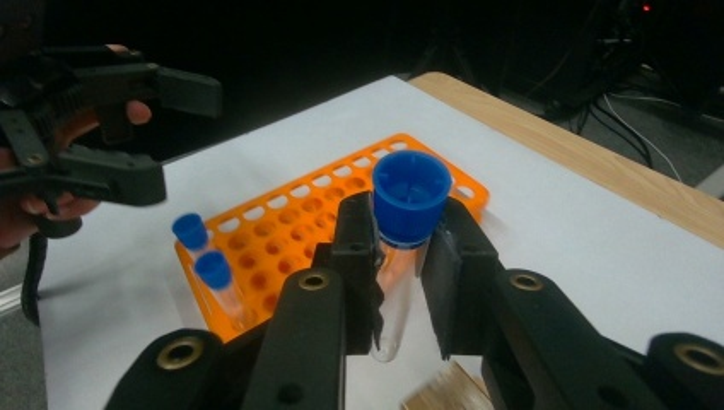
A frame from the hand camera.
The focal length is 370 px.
length (the blue cap @ x=410, y=175): 0.8 in
the blue cap @ x=410, y=175 aperture needed: 0.6 in
estimated depth of the blue cap @ x=410, y=175: 3.0 in
